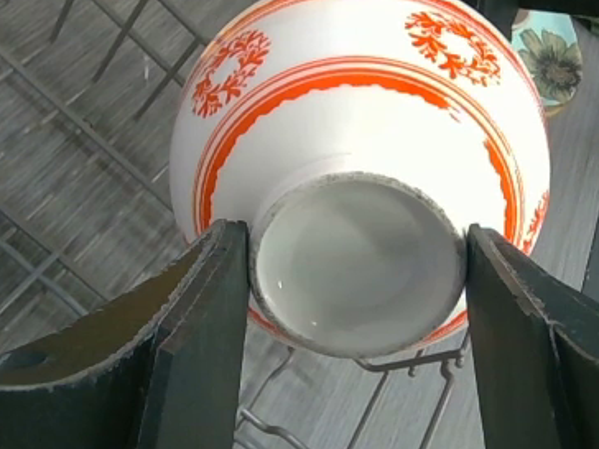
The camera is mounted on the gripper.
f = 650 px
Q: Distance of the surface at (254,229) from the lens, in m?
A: Approximately 0.143 meters.
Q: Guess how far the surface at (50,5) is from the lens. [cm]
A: Approximately 36.1 centimeters.
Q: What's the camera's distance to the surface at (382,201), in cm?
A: Approximately 13.6 centimeters.
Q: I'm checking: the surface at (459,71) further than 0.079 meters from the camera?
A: Yes.
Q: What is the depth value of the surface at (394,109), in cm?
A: Approximately 14.1 centimeters.
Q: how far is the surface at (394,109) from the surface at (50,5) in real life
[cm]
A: Approximately 28.7 centimeters.
